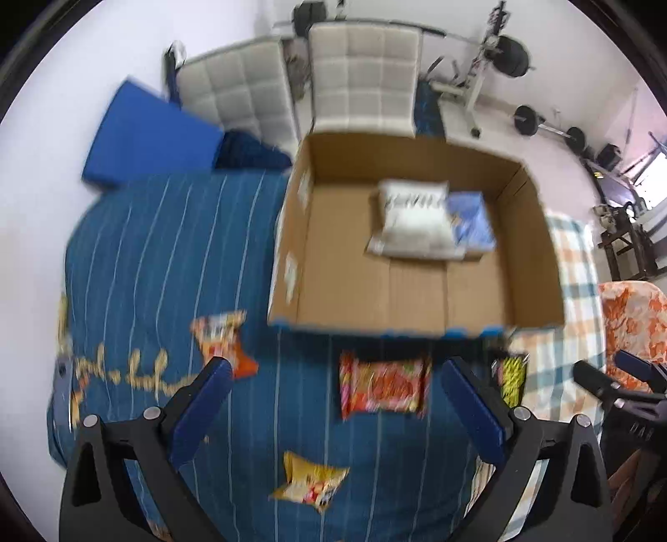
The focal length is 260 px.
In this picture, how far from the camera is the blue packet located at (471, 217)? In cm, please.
32.3 cm
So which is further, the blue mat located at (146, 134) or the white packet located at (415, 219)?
the blue mat
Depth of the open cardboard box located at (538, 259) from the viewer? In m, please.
0.267 m
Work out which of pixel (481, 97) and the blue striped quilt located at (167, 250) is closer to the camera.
the blue striped quilt located at (167, 250)
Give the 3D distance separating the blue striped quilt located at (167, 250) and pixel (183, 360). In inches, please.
7.1 in
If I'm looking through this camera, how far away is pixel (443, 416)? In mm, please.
286 mm
